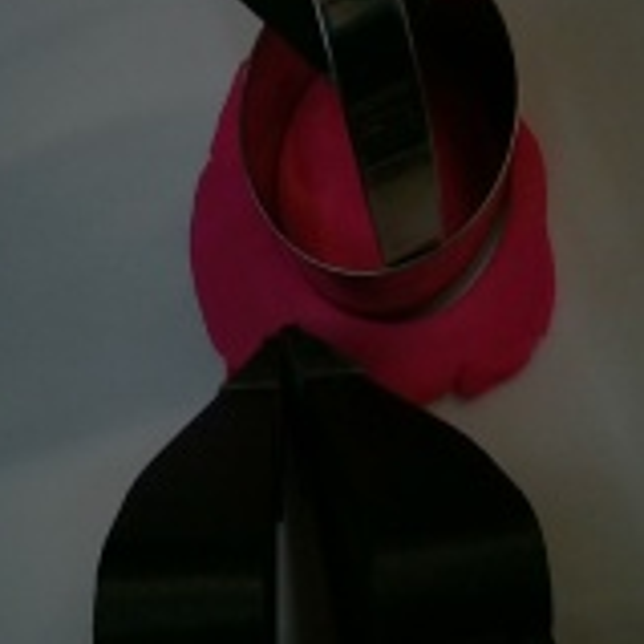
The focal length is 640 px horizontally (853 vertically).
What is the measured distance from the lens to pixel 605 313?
14.9 centimetres

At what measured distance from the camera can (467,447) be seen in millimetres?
90

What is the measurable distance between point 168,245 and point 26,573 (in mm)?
75

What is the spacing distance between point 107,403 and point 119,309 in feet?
0.065

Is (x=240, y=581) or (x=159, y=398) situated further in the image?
(x=159, y=398)

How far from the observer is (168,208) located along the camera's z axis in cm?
17.8

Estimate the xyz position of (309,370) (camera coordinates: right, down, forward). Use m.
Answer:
(-0.002, 0.007, 0.120)

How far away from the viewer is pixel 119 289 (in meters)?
0.176

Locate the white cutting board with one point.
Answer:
[38, 192]

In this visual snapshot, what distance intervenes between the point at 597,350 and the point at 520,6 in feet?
0.237

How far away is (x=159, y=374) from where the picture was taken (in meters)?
0.167

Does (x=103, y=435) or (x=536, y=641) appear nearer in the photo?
(x=536, y=641)

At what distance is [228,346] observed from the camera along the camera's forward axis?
15.1cm

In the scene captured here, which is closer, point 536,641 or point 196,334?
point 536,641

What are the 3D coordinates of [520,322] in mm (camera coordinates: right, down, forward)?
(43, 0, 143)

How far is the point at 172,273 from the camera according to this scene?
173mm

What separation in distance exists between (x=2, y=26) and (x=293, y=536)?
0.167m

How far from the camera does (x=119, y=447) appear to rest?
0.542 ft
